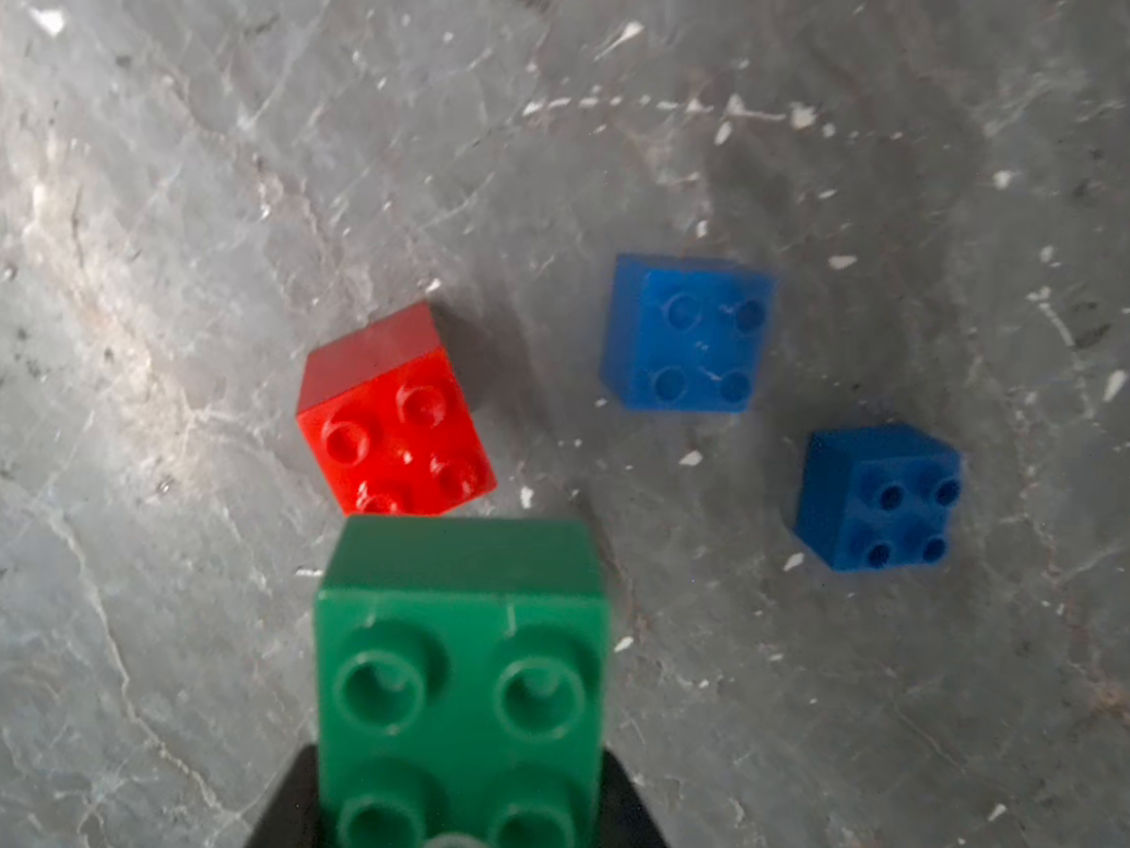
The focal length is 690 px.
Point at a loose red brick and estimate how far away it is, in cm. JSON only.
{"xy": [393, 419], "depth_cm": 13.8}
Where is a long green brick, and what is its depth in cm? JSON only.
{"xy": [461, 623], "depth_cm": 6.8}
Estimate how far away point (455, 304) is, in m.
0.171
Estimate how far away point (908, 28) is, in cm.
16.3
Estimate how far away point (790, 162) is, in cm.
17.0
